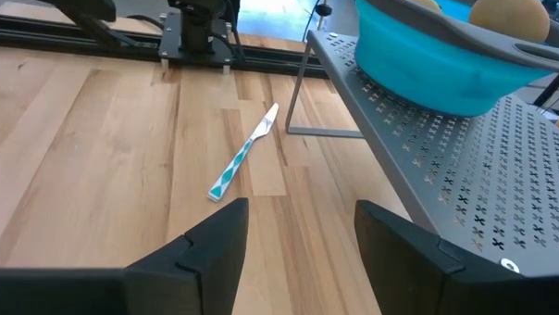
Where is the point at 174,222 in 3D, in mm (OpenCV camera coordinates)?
(-108, 67, 307)

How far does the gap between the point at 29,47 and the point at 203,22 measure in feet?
0.916

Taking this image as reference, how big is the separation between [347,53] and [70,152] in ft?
1.102

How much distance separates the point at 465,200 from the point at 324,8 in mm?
1114

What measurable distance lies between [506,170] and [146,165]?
13.96 inches

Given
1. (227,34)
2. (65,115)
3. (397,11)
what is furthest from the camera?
(227,34)

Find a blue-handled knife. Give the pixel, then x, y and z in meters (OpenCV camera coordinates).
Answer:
[240,156], at (-0.051, -0.002, 0.392)

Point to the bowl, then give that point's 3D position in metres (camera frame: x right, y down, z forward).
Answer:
[430,54], at (0.107, -0.073, 0.211)

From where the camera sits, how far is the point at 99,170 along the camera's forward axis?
0.335m

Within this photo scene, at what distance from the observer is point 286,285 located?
283 mm

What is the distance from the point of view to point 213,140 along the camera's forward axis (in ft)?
1.350

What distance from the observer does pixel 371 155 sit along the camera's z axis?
1.527ft

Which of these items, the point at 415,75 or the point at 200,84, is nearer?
the point at 415,75

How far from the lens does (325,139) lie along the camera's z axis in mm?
468

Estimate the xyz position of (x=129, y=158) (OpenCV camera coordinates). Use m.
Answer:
(-0.179, 0.002, 0.357)

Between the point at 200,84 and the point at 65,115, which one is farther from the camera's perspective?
the point at 200,84

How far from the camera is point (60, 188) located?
0.309 metres

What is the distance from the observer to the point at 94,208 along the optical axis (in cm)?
30.0

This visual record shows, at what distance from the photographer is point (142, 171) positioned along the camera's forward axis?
34.7 cm
